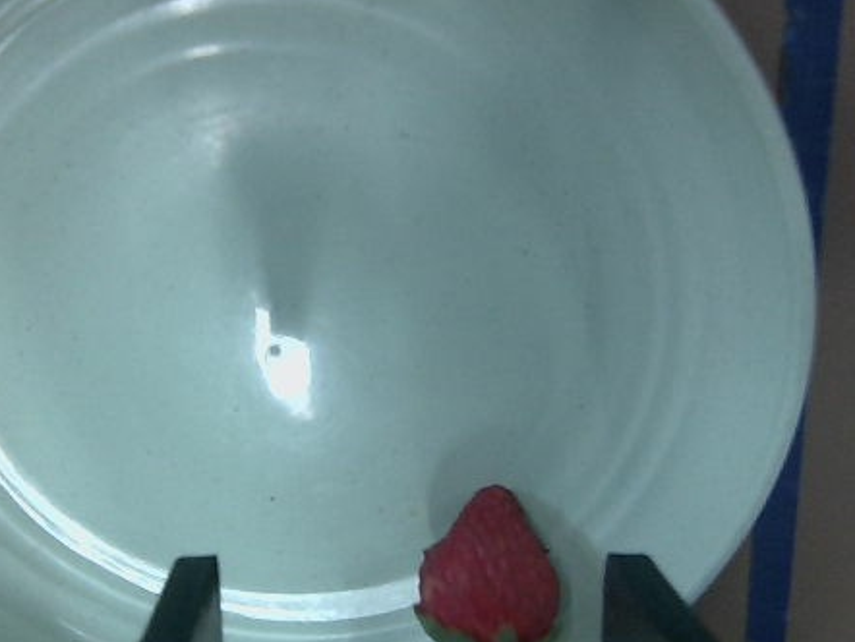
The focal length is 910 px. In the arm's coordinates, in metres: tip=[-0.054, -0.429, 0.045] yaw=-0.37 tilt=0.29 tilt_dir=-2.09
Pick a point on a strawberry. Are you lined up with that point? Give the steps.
Strawberry: pixel (490, 588)
Where the gripper would land: (413, 457)
Gap right in the image ~ 0.016 m
Gap up in the image ~ -0.019 m
Image right, in the arm's axes = (cos(yaw), sin(yaw)) = (cos(-0.37), sin(-0.37)) = (0.932, -0.362)
Image up, in the arm's axes = (-sin(yaw), cos(yaw)) = (0.362, 0.932)
Move = gap right * image right + gap up * image up = 0.016 * (0.932, -0.362) + (-0.019) * (0.362, 0.932) = (0.008, -0.024) m
Target = tip + move = (-0.054, -0.429) + (0.008, -0.024) = (-0.046, -0.453) m
Length of the move = sqrt(0.008**2 + (-0.024)**2) = 0.025 m
Lined up (within 0.02 m)? 0.025 >= 0.02, so no
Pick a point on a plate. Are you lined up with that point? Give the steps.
Plate: pixel (244, 240)
Where the gripper would land: (413, 457)
Gap right in the image ~ -0.033 m
Gap up in the image ~ 0.050 m
Image right, in the arm's axes = (cos(yaw), sin(yaw)) = (cos(-0.37), sin(-0.37)) = (0.932, -0.362)
Image up, in the arm's axes = (-sin(yaw), cos(yaw)) = (0.362, 0.932)
Move = gap right * image right + gap up * image up = -0.033 * (0.932, -0.362) + 0.050 * (0.362, 0.932) = (-0.013, 0.059) m
Target = tip + move = (-0.054, -0.429) + (-0.013, 0.059) = (-0.067, -0.370) m
Length of the move = sqrt((-0.013)**2 + 0.059**2) = 0.060 m
Lined up (within 0.02 m)? 0.060 >= 0.02, so no
